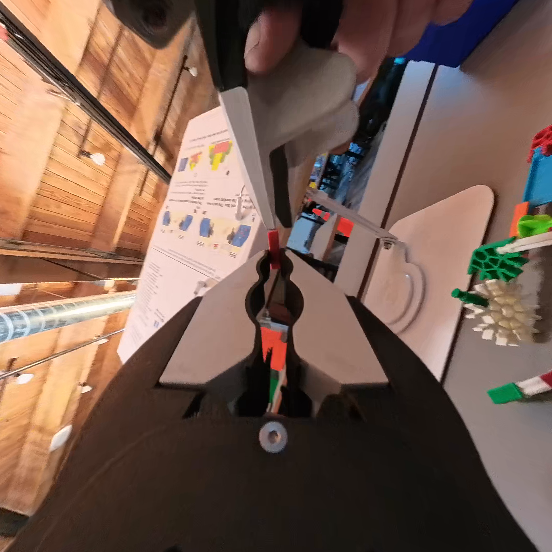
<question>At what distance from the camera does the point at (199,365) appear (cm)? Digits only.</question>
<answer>6.8</answer>
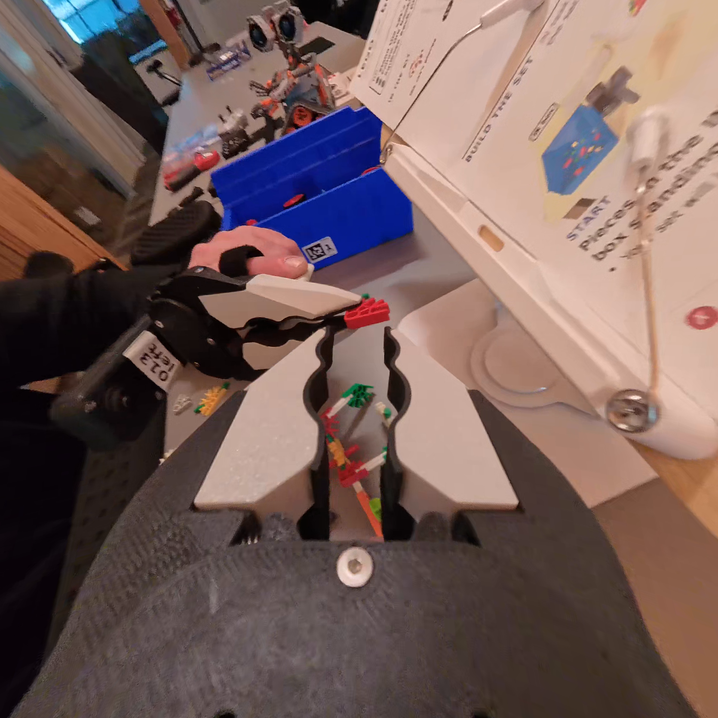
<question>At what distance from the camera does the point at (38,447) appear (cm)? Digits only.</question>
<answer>34.7</answer>
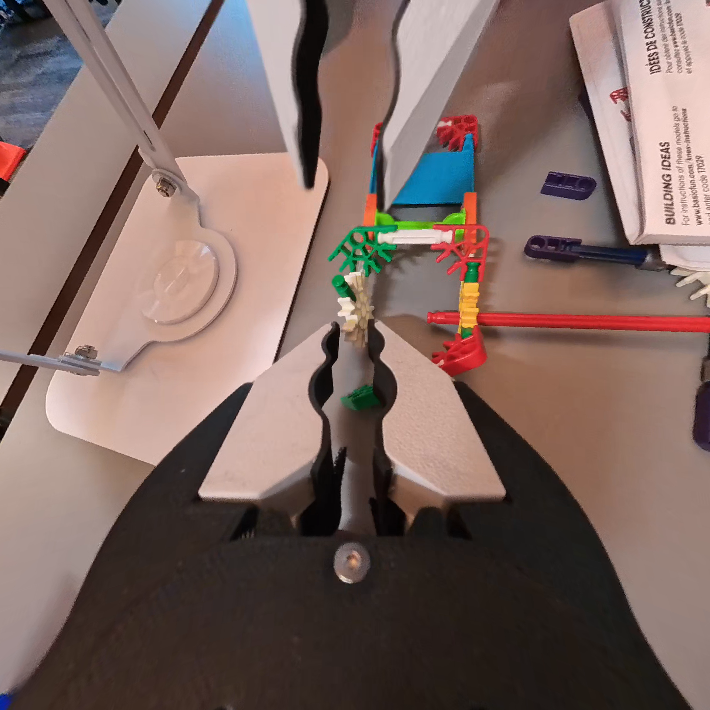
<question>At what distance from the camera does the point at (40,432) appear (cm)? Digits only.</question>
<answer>20.6</answer>
